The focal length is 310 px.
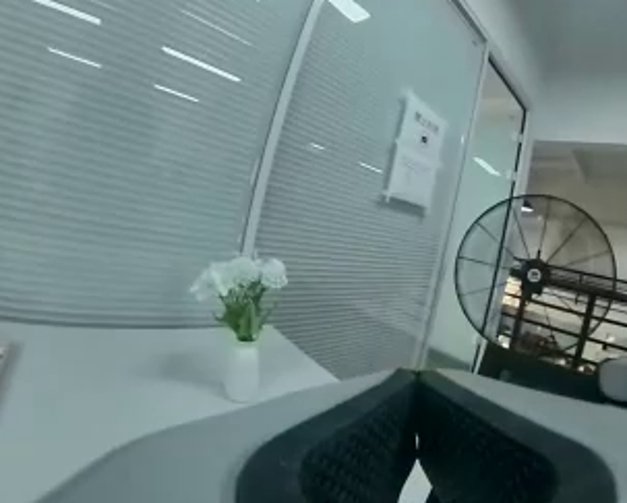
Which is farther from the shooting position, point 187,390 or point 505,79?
point 505,79

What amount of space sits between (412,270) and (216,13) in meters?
1.289

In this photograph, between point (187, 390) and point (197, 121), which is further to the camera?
point (197, 121)

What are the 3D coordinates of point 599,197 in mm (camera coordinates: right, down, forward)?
(4837, -862, 3828)

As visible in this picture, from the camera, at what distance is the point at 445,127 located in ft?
4.546

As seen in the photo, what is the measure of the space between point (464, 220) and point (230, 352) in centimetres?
158.8

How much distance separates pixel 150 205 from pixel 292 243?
1.472 ft

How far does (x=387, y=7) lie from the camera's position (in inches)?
40.14

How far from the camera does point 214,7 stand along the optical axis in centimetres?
72.6

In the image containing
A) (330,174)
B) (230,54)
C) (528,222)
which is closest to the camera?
(230,54)

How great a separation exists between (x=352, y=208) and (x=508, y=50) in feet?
5.597

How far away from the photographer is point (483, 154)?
1748mm

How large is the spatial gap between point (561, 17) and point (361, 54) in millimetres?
2184

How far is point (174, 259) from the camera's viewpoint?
34.01 inches

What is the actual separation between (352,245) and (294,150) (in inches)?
17.01

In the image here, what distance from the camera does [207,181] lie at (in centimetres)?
86.4

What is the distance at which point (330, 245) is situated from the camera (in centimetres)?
115.8

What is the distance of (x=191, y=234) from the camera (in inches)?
34.43

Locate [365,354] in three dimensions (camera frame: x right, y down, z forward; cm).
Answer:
(21.7, 47.2, 138.6)

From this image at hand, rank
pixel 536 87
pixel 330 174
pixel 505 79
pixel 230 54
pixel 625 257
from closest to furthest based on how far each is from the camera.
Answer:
pixel 230 54
pixel 330 174
pixel 505 79
pixel 536 87
pixel 625 257

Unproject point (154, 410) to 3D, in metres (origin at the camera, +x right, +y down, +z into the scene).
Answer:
(-0.295, 0.281, 0.542)

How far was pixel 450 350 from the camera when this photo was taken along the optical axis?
1.957 metres

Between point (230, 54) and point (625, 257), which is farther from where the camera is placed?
point (625, 257)
